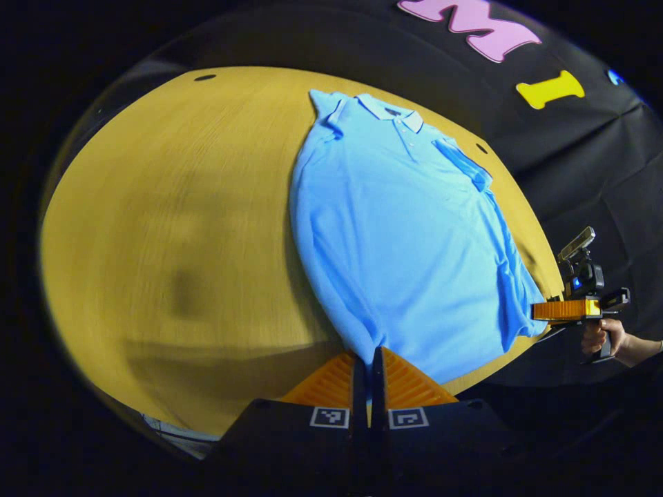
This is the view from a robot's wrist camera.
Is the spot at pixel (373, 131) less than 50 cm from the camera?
yep

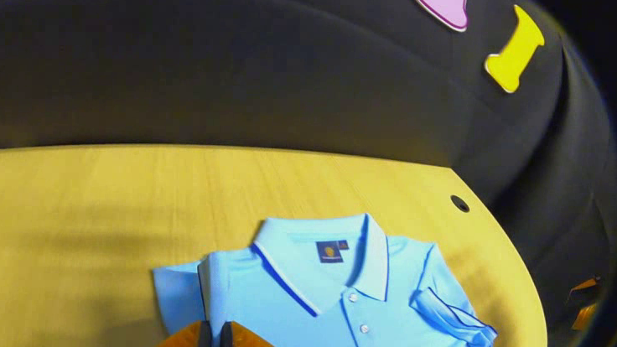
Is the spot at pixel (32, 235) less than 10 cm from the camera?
nope

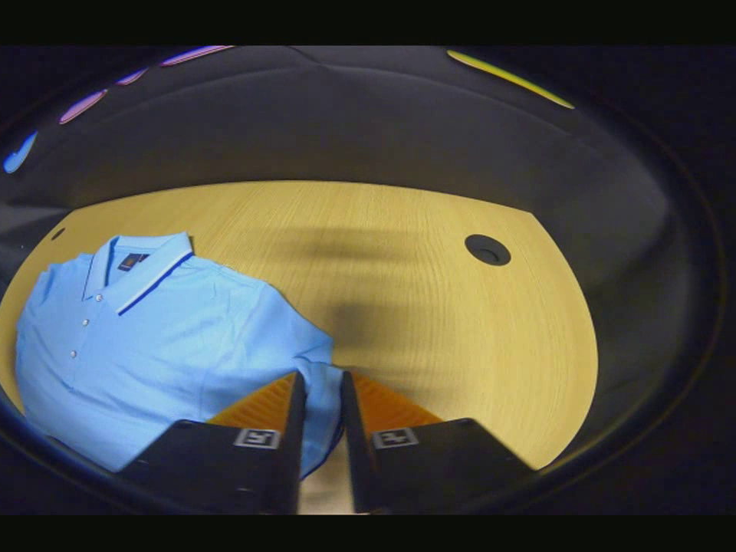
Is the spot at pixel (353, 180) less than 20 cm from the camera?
nope

